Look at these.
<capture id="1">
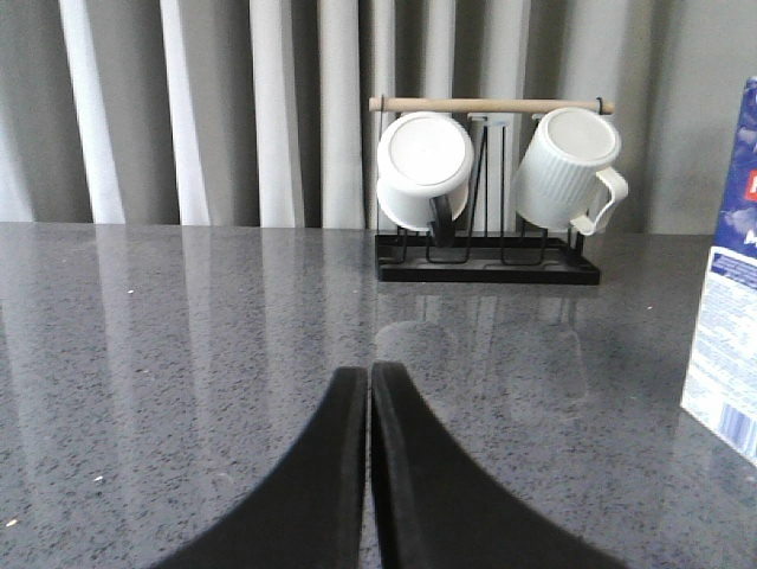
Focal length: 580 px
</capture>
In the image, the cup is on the right.
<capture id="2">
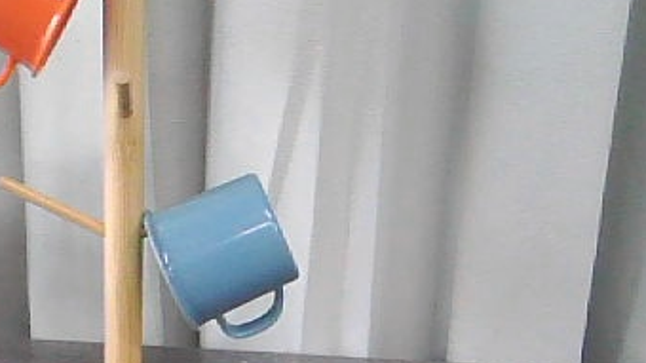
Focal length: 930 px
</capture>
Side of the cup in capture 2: left.
